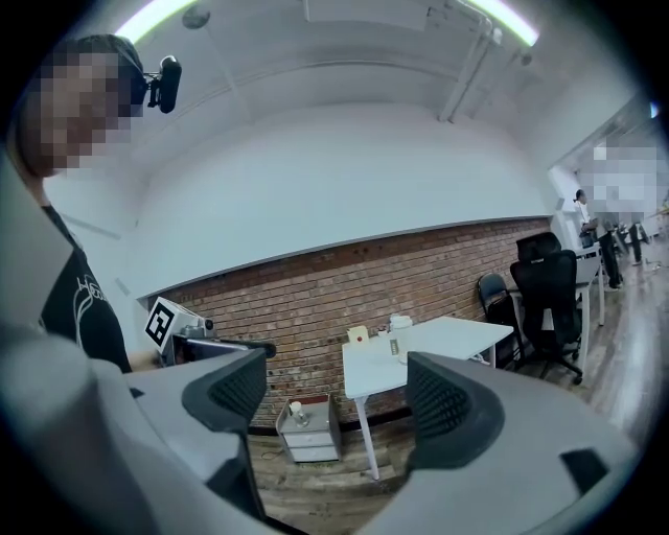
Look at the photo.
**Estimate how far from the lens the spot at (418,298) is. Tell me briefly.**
Approximately 1.064 m.

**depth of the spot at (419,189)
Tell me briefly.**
1.057 m or so.

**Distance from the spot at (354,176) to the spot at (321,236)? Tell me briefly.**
Straight line: 0.553 m.

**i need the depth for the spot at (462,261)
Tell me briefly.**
Depth: 1.102 m.

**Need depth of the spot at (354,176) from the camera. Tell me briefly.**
Close to 1.072 m.

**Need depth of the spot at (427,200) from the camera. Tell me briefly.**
About 1.041 m.

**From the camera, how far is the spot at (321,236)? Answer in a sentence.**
It's about 1.002 m away.

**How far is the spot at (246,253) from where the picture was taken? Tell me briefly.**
About 0.988 m.

